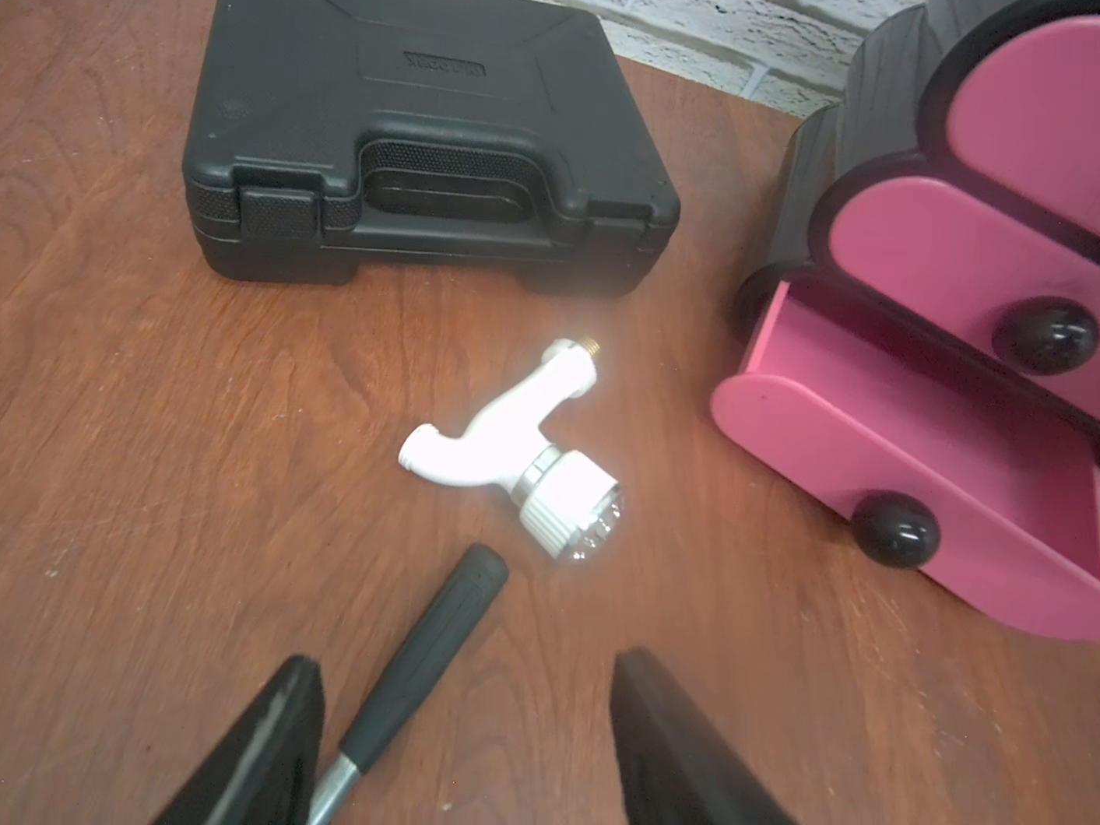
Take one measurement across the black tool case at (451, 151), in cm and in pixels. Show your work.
Real size ≈ 22.6 cm
Endpoints: (194, 103), (677, 195)
Apparent size = √((677 − 194)² + (195 − 103)²) = 492 px
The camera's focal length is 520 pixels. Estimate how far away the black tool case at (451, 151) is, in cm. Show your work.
Distance from the camera = focal length × real size ÷ apparent size = 520 × 22.6 ÷ 492 = 23.9 cm
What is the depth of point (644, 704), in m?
0.077
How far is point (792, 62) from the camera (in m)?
0.470
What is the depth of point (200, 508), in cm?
20.0
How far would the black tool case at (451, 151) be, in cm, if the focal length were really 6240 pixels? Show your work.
Distance from the camera = focal length × real size ÷ apparent size = 6240 × 22.6 ÷ 492 = 286.6 cm
